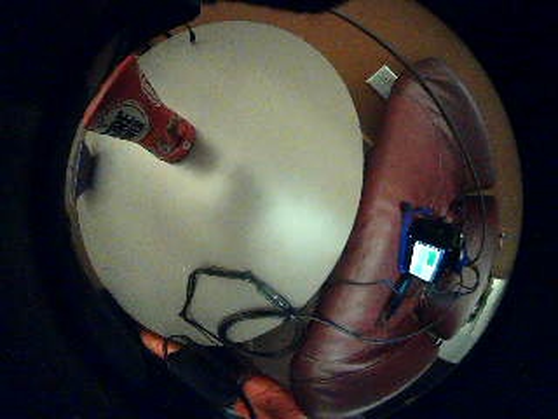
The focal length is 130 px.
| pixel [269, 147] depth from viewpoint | 18.0 cm. |
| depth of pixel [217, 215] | 16.9 cm. |
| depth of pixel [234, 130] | 17.3 cm. |
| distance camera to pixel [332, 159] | 19.3 cm. |
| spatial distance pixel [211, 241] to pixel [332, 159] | 21.6 cm. |
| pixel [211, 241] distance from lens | 16.7 cm. |
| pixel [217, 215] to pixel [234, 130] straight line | 12.7 cm. |
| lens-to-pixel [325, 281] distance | 21.3 cm. |
